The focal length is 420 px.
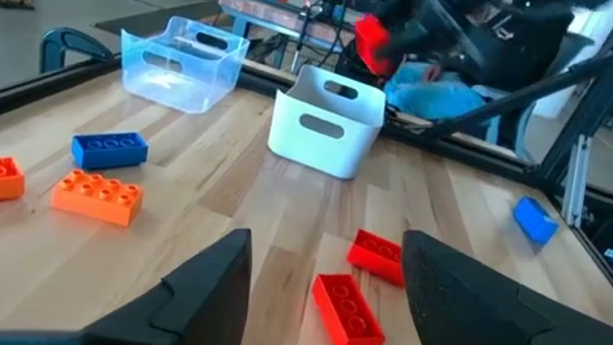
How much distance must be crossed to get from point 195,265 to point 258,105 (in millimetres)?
621

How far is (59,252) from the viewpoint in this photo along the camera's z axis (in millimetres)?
304

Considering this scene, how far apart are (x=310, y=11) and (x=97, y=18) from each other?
9.548 ft

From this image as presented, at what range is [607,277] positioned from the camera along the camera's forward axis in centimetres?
53.0

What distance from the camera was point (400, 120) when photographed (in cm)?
76.3

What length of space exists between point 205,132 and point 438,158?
0.398m

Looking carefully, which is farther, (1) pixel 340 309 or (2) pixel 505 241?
(2) pixel 505 241

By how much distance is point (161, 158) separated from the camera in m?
0.459

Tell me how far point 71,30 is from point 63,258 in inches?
16.56

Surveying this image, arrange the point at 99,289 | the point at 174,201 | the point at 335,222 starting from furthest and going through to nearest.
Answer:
the point at 335,222 > the point at 174,201 > the point at 99,289

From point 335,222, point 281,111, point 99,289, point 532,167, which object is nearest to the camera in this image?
point 99,289

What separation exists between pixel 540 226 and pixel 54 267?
0.554 metres

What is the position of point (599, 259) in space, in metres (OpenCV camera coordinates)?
(0.385, 0.115, 0.561)

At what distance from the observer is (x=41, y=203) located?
34.2 cm

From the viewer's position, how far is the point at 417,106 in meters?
0.742

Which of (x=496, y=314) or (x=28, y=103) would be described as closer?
(x=496, y=314)

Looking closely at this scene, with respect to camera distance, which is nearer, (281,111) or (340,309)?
(340,309)

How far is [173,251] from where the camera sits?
0.341 metres

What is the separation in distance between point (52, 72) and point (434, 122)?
0.606 metres

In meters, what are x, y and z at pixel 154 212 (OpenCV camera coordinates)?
(-0.137, 0.036, 0.377)

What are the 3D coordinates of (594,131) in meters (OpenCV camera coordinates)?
(0.461, -0.066, 0.686)

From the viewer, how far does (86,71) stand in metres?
0.571

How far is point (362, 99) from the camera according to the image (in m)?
0.682
